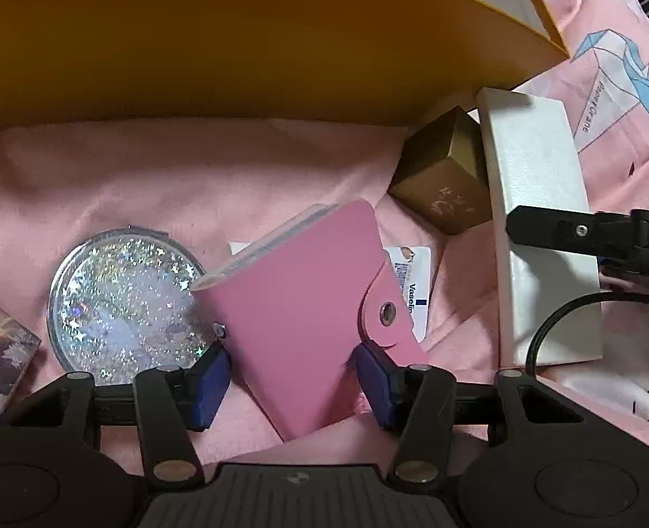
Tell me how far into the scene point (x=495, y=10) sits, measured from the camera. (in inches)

Approximately 5.5 in.

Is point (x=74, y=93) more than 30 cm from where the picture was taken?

No.

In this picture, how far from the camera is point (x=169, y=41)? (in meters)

Approximately 0.124 m.

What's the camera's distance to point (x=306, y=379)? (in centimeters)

Approximately 14.2 cm.

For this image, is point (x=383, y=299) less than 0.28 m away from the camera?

Yes.

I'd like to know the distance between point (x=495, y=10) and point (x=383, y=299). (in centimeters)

Approximately 13.1 cm.

